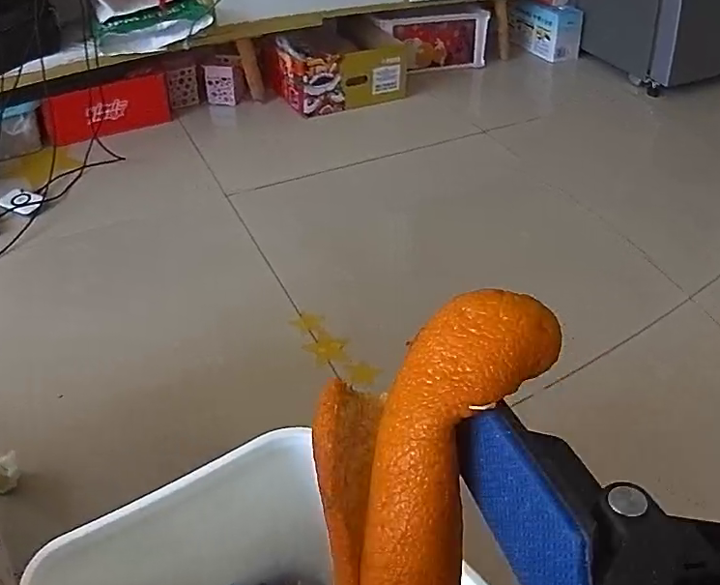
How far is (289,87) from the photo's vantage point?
1260 millimetres

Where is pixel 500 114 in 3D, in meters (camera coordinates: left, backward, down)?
(-0.338, -1.319, -0.394)

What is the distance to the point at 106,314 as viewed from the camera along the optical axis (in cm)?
79.6

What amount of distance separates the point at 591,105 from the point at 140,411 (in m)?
1.273

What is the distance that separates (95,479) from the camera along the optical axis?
0.604m

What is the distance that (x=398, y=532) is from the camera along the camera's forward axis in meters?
0.102

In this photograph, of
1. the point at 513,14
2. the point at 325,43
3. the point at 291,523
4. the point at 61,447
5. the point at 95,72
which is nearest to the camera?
the point at 291,523

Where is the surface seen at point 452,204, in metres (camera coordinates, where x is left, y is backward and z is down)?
(-0.167, -1.042, -0.150)

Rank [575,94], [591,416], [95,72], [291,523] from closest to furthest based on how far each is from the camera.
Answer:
[291,523], [591,416], [95,72], [575,94]

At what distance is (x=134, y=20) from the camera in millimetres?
1024

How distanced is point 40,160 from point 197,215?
414 millimetres

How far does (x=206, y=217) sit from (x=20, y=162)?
47.2 centimetres

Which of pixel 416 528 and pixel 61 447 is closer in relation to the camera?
pixel 416 528

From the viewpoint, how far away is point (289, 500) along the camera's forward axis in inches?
15.70

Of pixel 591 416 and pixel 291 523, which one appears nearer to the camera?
pixel 291 523

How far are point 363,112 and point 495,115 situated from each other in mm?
310

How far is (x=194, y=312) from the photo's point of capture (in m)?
0.813

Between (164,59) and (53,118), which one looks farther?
(164,59)

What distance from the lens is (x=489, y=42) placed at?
1.544 m

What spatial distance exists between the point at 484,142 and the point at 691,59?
0.806 meters

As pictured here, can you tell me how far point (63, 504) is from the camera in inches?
22.54

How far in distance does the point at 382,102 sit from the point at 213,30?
16.65 inches

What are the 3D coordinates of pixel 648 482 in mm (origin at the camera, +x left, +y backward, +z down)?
(-361, -642, 234)
